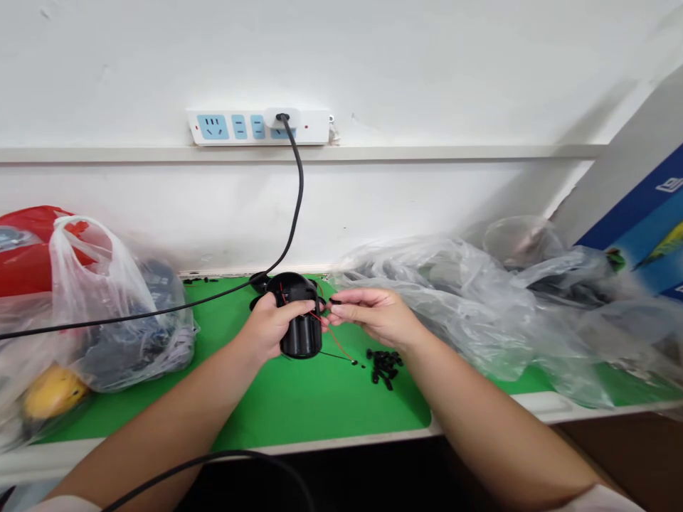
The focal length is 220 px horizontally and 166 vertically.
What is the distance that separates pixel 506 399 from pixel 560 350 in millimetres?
179

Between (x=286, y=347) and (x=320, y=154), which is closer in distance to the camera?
(x=286, y=347)

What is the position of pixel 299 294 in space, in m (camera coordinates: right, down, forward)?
(-0.062, 0.073, 0.311)

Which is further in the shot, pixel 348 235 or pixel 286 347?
pixel 348 235

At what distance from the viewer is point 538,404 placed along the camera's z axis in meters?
0.34

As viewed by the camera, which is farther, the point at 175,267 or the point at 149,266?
the point at 175,267

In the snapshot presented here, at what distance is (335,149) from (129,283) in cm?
38.1

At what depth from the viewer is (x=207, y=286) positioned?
46.7 cm

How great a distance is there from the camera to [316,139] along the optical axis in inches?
12.23

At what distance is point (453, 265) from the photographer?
0.51 metres

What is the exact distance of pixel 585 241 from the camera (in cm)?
48.5

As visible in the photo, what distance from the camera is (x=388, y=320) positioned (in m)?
0.28

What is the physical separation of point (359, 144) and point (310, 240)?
25.0 centimetres

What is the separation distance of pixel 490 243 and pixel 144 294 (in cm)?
63.6

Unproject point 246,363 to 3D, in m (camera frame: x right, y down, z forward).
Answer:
(-0.110, 0.164, 0.244)

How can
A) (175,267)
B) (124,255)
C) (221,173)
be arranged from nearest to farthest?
(124,255), (221,173), (175,267)

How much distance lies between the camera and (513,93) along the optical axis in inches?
14.46

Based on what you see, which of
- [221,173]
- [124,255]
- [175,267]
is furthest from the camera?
[175,267]

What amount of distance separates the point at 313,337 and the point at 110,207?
44.8cm

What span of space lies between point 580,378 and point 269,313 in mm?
449

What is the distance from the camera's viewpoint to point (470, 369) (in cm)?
28.5

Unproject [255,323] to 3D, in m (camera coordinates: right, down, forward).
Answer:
(-0.106, 0.108, 0.259)

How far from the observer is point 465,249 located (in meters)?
0.47
